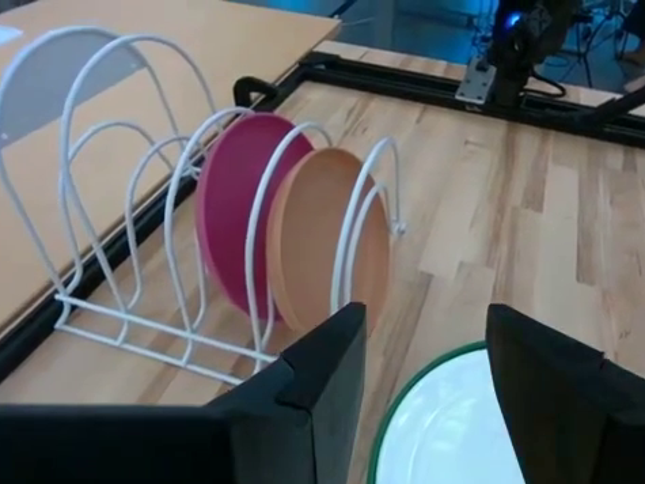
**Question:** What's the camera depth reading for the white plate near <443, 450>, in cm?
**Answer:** About 36.8 centimetres.

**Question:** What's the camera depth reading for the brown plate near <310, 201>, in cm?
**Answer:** About 36.9 centimetres.

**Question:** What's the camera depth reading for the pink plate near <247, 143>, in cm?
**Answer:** About 37.8 centimetres.

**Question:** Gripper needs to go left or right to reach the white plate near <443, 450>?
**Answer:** Right.

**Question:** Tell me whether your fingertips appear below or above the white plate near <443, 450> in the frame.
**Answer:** Above.

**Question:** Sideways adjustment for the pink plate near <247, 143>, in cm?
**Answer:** 13.0 centimetres to the left.

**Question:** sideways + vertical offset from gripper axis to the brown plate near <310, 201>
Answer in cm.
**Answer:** 7.5 centimetres to the left; 3.3 centimetres down.

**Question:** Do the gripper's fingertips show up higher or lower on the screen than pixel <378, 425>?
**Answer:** Higher.

